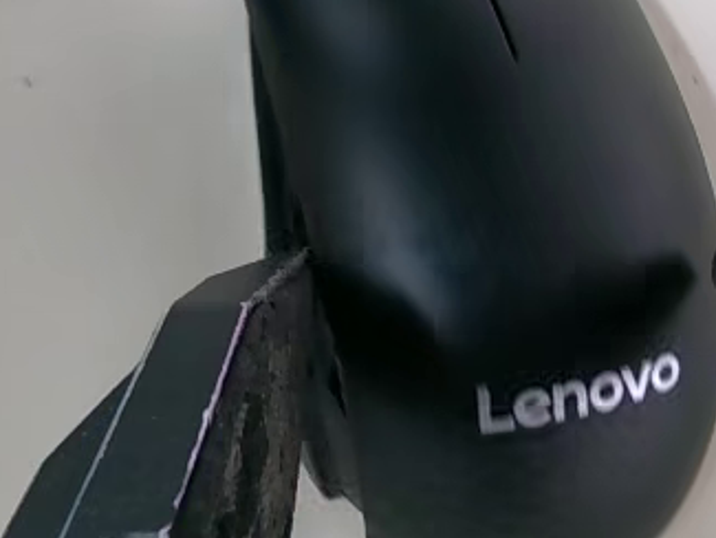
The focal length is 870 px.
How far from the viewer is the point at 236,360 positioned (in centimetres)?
7.0

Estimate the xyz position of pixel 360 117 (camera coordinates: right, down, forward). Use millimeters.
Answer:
(1, -19, 106)

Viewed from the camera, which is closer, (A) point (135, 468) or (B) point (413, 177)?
(A) point (135, 468)

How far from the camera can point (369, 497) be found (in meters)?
0.105

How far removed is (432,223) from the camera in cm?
9.7

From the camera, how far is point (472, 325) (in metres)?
0.094

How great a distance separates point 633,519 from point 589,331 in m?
0.025

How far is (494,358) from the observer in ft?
0.308

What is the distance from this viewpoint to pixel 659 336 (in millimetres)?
98

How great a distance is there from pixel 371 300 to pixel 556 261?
0.070ft

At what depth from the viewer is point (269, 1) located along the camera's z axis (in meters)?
0.121

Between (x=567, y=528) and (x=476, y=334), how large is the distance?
0.085 feet

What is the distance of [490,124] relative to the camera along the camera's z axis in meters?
0.101

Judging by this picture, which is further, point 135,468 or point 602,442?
point 602,442

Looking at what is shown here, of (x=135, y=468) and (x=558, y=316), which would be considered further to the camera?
(x=558, y=316)

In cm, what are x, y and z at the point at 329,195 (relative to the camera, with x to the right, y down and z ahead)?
(-0.3, -0.9, 10.6)

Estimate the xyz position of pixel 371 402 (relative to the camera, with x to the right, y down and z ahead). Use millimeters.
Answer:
(2, 15, 100)

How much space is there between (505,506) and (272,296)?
0.037m

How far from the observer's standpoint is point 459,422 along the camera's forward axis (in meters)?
0.095
